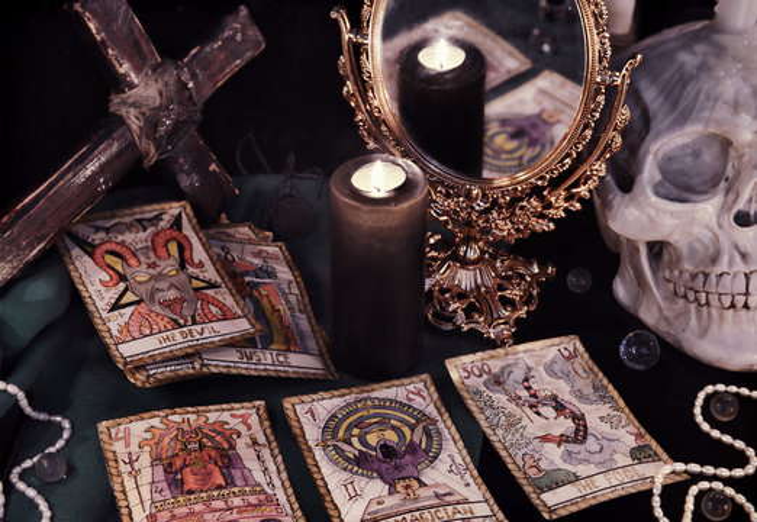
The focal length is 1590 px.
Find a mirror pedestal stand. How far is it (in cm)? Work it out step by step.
Location: (480, 286)
Edge pixels: (427, 271), (537, 302)
Apparent size = √((537 − 427)² + (302 − 271)²) = 114 px
Physical size ≈ 6.4 cm
Depth = focal length × physical size / apparent size = 1590 × 6.4 / 114 = 89.3 cm
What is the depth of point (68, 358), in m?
0.871
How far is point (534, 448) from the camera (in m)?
0.820
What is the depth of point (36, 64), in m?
0.975
